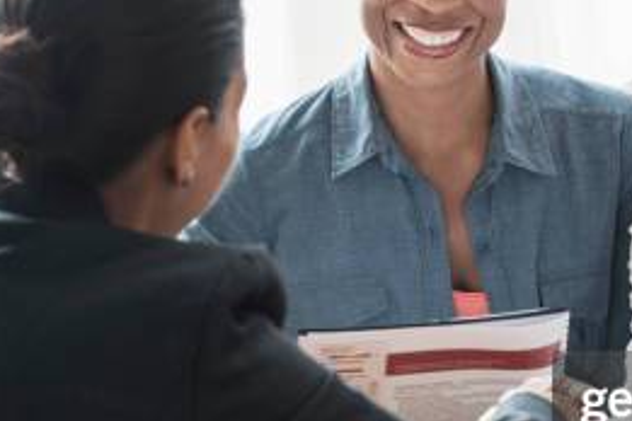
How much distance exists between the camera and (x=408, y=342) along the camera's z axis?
1.67 metres

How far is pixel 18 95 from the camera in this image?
1105 millimetres

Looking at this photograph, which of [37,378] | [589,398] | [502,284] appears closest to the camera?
[37,378]

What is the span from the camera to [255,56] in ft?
10.4

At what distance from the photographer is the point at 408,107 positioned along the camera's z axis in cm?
207

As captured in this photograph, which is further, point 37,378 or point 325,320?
point 325,320

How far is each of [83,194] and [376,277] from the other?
3.01ft

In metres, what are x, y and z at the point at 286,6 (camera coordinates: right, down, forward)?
(-0.05, -0.37, 3.14)

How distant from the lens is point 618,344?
6.63ft

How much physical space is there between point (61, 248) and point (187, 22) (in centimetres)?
17

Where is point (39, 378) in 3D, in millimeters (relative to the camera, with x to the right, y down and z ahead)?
(-165, 101, 1044)

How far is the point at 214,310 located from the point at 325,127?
1.04 meters

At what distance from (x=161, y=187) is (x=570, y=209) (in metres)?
0.94

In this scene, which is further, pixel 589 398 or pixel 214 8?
pixel 589 398

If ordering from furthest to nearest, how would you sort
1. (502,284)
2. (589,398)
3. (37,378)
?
(502,284), (589,398), (37,378)

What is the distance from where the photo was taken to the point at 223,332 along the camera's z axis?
1.05 meters

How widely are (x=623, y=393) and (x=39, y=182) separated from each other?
848 millimetres

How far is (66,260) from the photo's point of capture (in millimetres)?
1080

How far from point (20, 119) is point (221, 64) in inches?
5.7

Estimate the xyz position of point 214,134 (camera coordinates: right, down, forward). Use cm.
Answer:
(-7, -5, 119)

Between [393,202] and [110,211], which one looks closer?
[110,211]

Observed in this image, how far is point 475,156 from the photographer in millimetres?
2057

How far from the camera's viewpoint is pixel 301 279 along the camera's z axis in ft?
6.67
